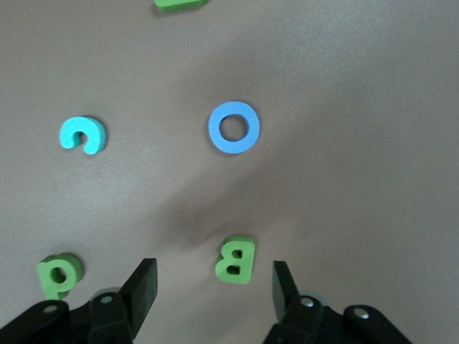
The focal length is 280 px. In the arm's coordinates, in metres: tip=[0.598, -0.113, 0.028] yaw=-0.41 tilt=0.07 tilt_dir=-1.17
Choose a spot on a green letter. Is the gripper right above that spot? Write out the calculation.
Green letter: at (233, 268)
Going straight down, the gripper lands at: (214, 258)
Gap right in the image ~ 0.013 m
Gap up in the image ~ -0.009 m
Image right, in the arm's axes = (cos(yaw), sin(yaw)) = (cos(-0.41), sin(-0.41)) = (0.917, -0.399)
Image up, in the arm's axes = (-sin(yaw), cos(yaw)) = (0.399, 0.917)
Move = gap right * image right + gap up * image up = 0.013 * (0.917, -0.399) + (-0.009) * (0.399, 0.917) = (0.008, -0.013) m
New position = tip + move = (0.598, -0.113) + (0.008, -0.013) = (0.606, -0.126) m
Distance to move = sqrt(0.008**2 + (-0.013)**2) = 0.015 m
Lined up (within 0.02 m)? 0.015 < 0.02, so yes
